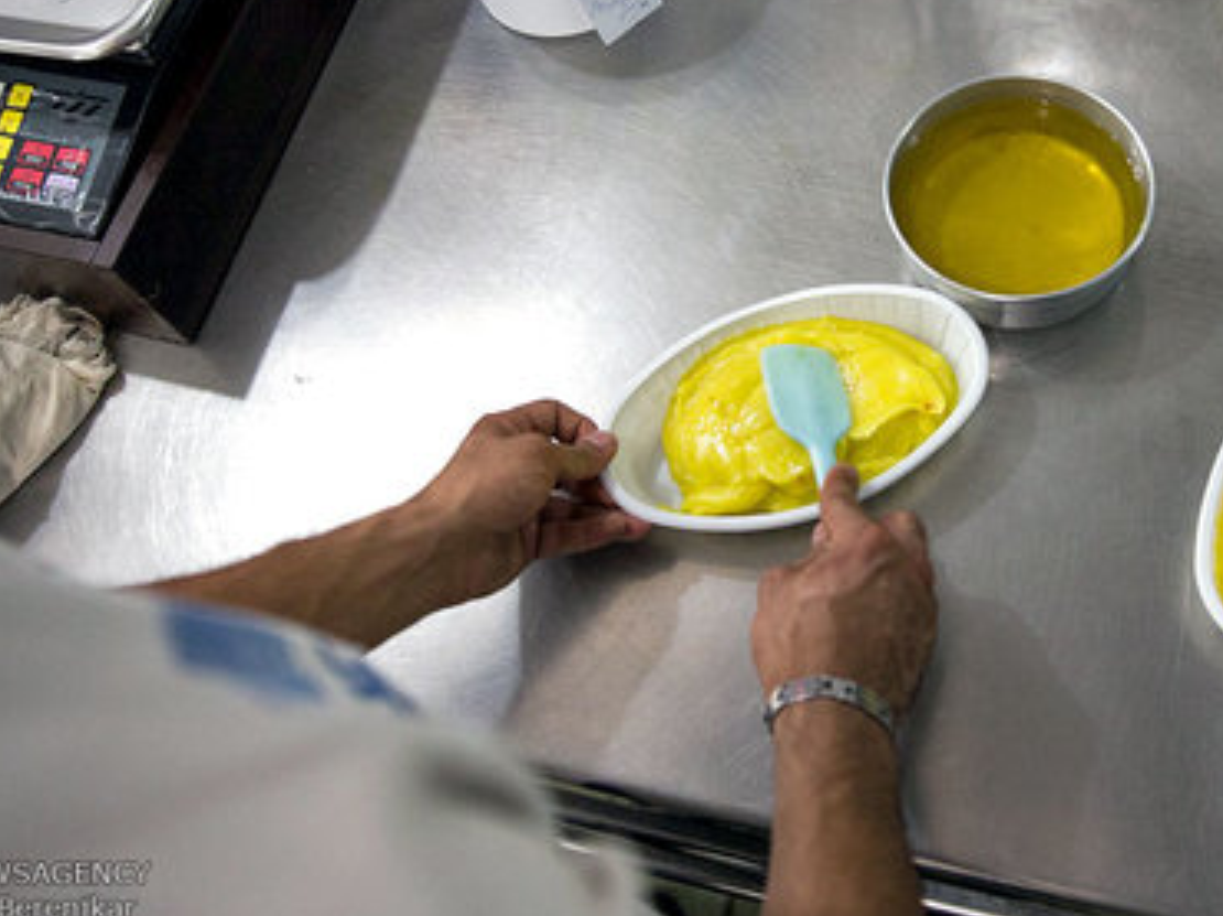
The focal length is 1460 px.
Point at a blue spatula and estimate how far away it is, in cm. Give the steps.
Pixel: (808, 401)
Edges: (785, 345), (831, 467)
Size in the image = sqrt((831 - 785)^2 + (467 - 345)^2) = 130 px
Physical size: about 6.7 cm
Distance = focal length * physical size / size in the image = 1460 * 6.7 / 130 = 75.2 cm
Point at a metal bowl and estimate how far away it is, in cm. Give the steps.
Pixel: (1019, 302)
Edges: (999, 77), (1042, 325)
Size in the image = sqrt((1042 - 999)^2 + (325 - 77)^2) = 252 px
Physical size: about 13.3 cm
Distance = focal length * physical size / size in the image = 1460 * 13.3 / 252 = 77.1 cm
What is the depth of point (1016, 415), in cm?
78.9
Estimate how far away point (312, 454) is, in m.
0.816
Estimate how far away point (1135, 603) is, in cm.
73.4
